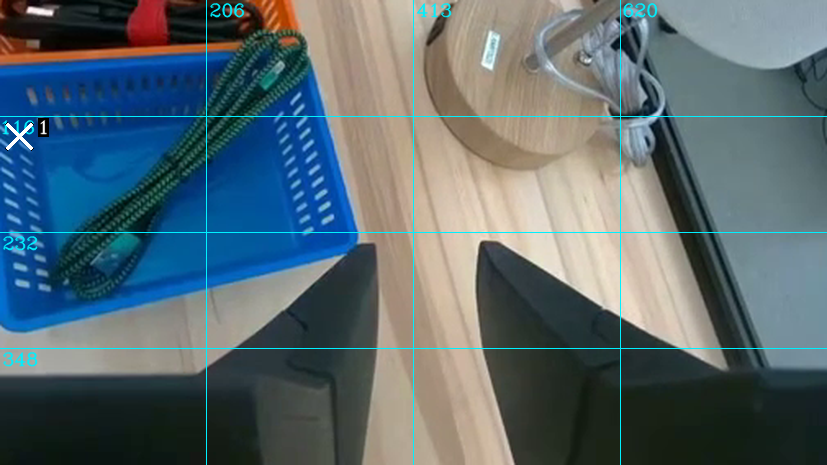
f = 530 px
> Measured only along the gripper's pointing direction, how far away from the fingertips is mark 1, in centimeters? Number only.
14.4
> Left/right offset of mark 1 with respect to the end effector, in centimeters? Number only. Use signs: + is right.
-18.3
